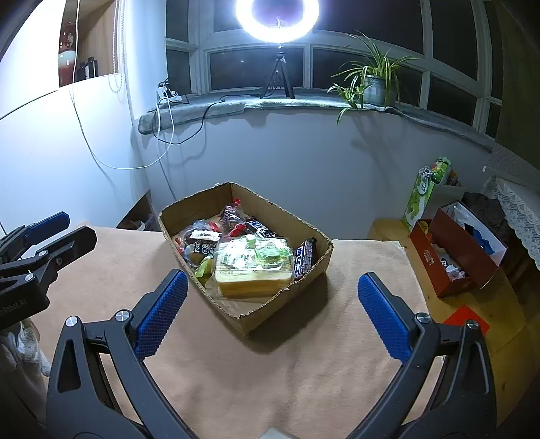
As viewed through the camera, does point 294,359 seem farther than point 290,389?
Yes

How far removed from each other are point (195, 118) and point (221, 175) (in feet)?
0.744

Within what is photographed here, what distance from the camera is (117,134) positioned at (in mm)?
554

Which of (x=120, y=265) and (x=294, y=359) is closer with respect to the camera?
(x=294, y=359)

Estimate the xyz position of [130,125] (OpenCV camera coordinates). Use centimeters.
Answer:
(-54.1, -33.6, 60.9)

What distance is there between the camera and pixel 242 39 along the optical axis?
96.7cm

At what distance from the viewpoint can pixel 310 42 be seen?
954 millimetres

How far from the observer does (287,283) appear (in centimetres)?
25.6

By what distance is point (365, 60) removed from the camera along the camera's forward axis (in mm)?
995

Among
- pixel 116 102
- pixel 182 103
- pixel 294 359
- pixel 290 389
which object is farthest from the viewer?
pixel 182 103

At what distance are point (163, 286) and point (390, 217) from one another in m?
0.895

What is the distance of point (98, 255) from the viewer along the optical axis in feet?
1.049

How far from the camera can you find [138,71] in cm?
55.0

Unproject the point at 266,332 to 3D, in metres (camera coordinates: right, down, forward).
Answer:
(-0.006, 0.149, 0.232)

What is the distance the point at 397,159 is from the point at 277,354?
717mm

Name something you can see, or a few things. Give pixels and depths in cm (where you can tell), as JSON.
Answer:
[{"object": "red box", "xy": [462, 259]}, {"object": "green carton", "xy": [422, 199], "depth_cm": 63.6}, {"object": "potted plant", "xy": [374, 80], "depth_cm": 47.6}, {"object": "cake pack", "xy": [252, 270], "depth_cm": 26.5}, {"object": "ring light", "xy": [277, 17]}]

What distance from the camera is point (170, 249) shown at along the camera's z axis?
0.346m

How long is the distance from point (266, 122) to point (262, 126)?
0.059 feet
